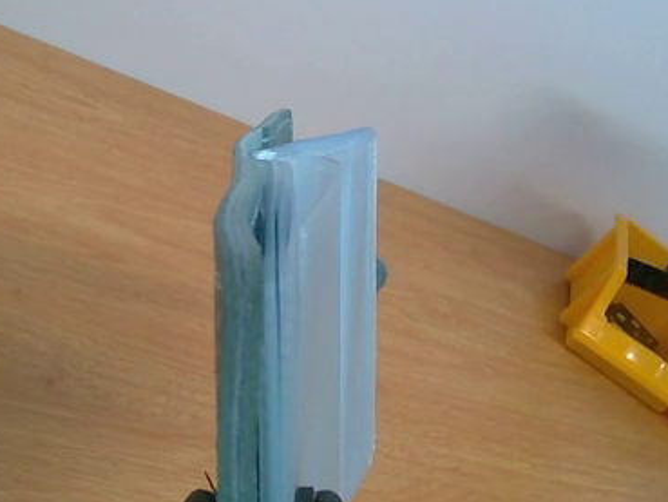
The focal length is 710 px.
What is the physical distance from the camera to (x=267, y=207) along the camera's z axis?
0.086m

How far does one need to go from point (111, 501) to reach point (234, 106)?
1.289ft

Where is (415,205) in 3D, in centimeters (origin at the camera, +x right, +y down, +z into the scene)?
(7.5, -4.2, 68.3)

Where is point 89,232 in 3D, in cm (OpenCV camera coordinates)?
(-14.5, -1.1, 40.9)

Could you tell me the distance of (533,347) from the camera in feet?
1.974

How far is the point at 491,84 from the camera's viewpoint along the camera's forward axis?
64.8cm

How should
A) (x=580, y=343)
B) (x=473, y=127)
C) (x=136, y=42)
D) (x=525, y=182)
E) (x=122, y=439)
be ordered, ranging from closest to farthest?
(x=122, y=439) → (x=136, y=42) → (x=580, y=343) → (x=473, y=127) → (x=525, y=182)

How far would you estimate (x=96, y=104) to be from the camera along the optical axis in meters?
0.518

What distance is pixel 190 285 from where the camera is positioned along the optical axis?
42.5cm

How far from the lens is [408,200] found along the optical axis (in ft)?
2.241

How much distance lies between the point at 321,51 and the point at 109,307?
31.4cm

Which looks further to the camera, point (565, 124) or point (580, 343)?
point (565, 124)

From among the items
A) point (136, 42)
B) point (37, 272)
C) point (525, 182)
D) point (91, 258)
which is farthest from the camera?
point (525, 182)

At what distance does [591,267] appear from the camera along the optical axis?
0.701 metres

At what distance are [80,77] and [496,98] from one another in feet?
1.187

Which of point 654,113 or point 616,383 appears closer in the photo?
point 616,383

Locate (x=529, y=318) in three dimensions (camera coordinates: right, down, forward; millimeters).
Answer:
(169, 59, 637)

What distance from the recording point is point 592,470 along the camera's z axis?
51.5cm

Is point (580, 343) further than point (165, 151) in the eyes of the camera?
Yes

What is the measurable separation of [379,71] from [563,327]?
0.283 meters

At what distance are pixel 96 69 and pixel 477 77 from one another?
1.062 ft

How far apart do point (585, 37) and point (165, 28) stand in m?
0.355

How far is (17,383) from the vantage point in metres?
0.310
